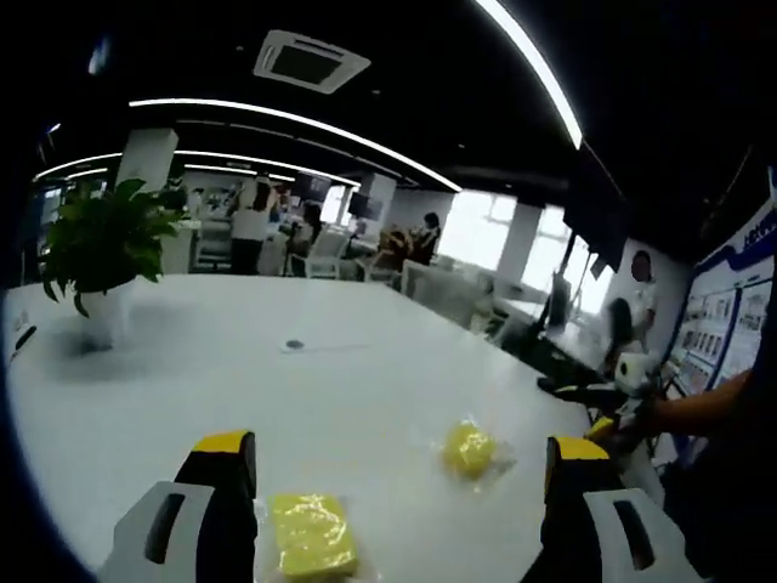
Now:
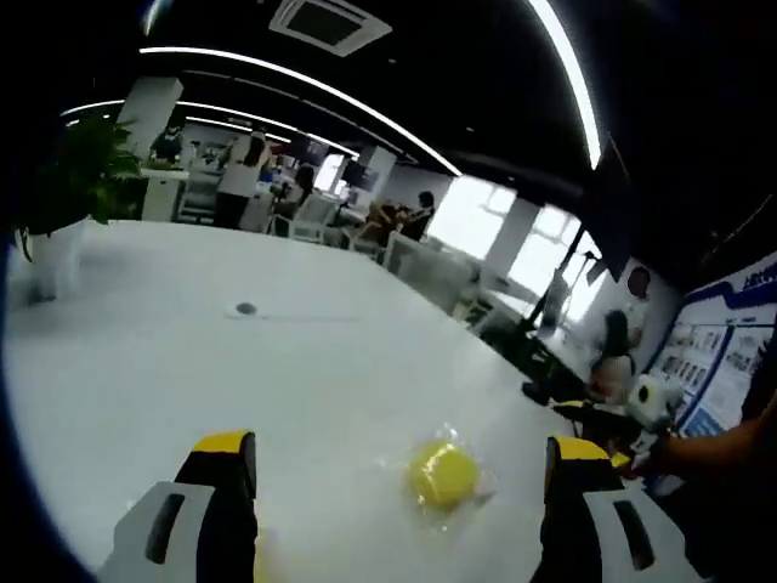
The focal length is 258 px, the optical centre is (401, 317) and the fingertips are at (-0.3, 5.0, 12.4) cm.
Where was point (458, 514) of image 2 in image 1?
[483, 480]
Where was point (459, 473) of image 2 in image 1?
[478, 447]
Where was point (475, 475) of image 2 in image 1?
[491, 448]
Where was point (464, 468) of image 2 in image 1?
[482, 443]
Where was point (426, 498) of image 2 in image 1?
[458, 467]
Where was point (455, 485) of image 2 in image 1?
[477, 456]
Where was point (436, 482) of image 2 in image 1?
[463, 453]
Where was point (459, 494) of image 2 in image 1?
[481, 464]
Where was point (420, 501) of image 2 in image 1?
[453, 472]
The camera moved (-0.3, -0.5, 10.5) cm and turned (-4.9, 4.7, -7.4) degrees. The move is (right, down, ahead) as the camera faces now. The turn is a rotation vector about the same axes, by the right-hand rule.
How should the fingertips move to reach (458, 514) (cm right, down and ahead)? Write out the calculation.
In image 1: (483, 480)
Lens distortion: too large to triangulate
Depth by eye ≈ 23.3 cm
Right of the camera ≈ 6.7 cm
Down from the camera ≈ 23.3 cm
Offset = (right, down, depth) − fingertips = (6.7, 23.3, 23.3) − (-0.3, 5.0, 12.4) = (7.0, 18.3, 10.9) cm
Between the fingers? no
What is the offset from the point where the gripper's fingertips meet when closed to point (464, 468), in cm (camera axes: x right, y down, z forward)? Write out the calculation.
In image 1: (482, 443)
Lens distortion: noticeable, but triangulation still works here
With the camera's turn undone = (482, 443) rotated by (4.9, -4.7, 7.4) degrees = (442, 422)
Parallax in y = 422 − 468 = -46 px
Pixels from centre = 422 − 317 = 105 px
Depth = (focal length × move down − pixels from centre × move ahead) ÷ parallax = (258 × (-0.5) − 105 × 10.5) ÷ (-46) = (-129 − 1102.5) ÷ (-46) = -1231.5 ÷ (-46) = 26.8 cm
Right of the camera ≈ 7.6 cm
Down from the camera ≈ 18.4 cm
Offset = (right, down, depth) − fingertips = (7.6, 18.4, 26.8) − (-0.3, 5.0, 12.4) = (7.9, 13.4, 14.4) cm
Between the fingers? no
